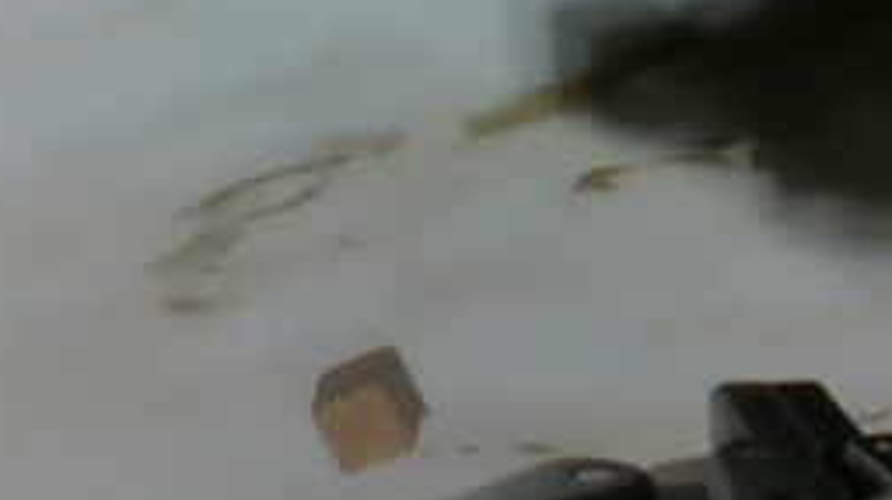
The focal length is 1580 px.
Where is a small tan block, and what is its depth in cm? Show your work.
Location: (365, 407)
Endpoints: (346, 366), (392, 457)
Size in the image = sqrt((392 - 346)^2 + (457 - 366)^2) = 102 px
Real size ≈ 2.4 cm
Distance = focal length * real size / size in the image = 1580 * 2.4 / 102 = 37.2 cm
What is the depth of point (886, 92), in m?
0.37
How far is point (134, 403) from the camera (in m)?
0.40
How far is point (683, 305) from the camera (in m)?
0.39
